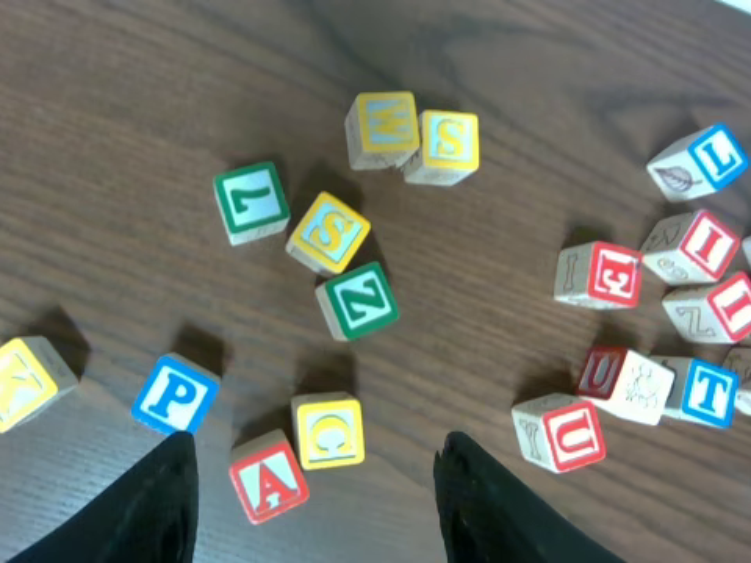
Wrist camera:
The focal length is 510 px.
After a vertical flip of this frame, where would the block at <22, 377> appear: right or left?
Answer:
left
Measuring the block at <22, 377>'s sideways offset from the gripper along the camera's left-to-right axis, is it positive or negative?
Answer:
negative
